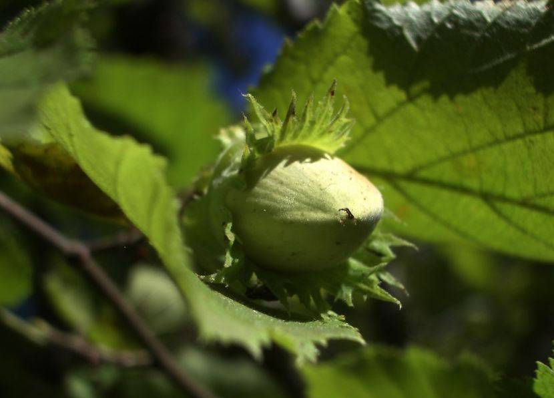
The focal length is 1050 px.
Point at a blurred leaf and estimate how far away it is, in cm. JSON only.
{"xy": [163, 232], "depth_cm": 10.3}
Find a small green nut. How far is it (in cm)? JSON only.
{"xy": [303, 210], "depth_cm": 12.2}
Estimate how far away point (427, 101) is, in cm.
14.0
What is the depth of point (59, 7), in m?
0.114
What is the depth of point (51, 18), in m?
0.114
